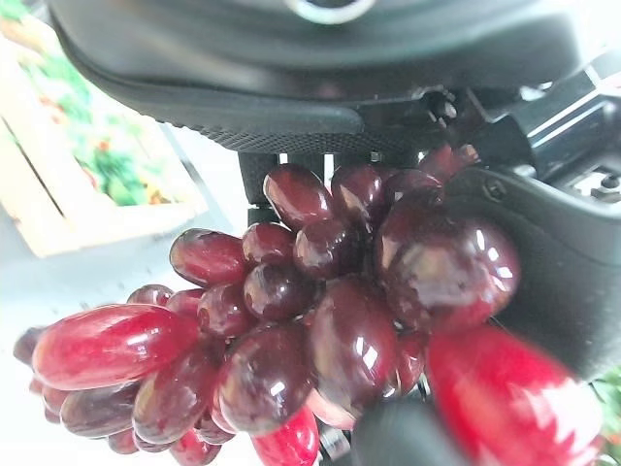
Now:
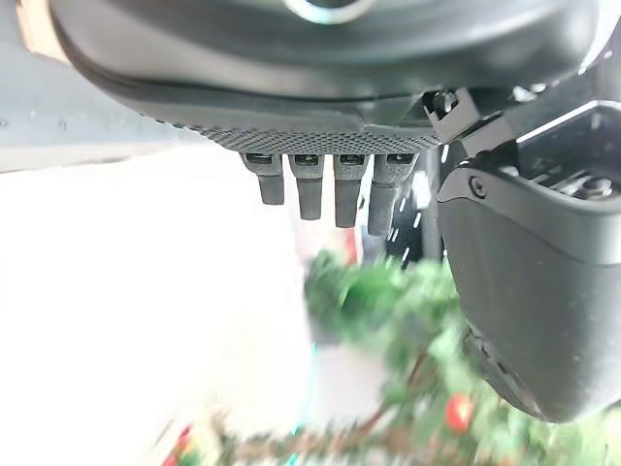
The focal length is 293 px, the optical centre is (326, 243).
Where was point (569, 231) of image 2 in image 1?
on the gripper
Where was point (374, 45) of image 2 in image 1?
on the gripper
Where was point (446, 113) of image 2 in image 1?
on the gripper
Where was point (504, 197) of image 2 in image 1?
on the gripper
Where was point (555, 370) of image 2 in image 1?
on the gripper
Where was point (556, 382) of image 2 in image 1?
on the gripper
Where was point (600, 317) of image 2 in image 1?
on the gripper
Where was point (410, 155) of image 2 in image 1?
on the gripper
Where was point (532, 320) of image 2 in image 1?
on the gripper
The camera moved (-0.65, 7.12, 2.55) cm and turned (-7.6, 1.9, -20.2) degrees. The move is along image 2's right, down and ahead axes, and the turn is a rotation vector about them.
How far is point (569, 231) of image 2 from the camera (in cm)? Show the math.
Match in image 1: it moves with the camera, so can't triangulate
Depth by eye ≈ 4.8 cm
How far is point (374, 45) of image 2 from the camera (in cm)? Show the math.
Match in image 1: it moves with the camera, so can't triangulate
Depth by eye ≈ 4.3 cm
